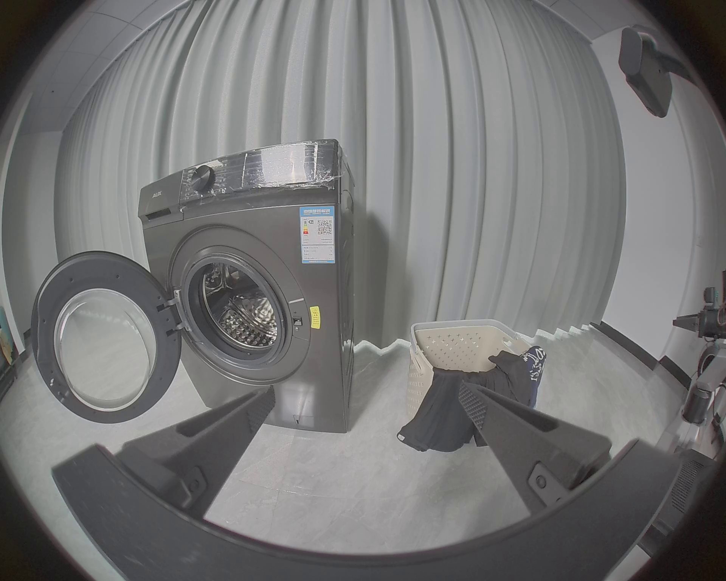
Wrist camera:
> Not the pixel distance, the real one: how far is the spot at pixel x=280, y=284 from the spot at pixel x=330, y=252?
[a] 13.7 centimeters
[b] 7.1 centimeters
a
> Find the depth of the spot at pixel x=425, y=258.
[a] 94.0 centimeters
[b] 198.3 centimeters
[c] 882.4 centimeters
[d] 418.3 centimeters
a
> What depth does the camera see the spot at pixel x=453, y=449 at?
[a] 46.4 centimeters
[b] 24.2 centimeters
a
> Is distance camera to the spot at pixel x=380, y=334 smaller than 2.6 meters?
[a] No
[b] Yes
b
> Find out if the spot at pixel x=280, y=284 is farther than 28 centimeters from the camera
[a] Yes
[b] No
a
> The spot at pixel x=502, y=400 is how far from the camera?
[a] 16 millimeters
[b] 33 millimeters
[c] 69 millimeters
c
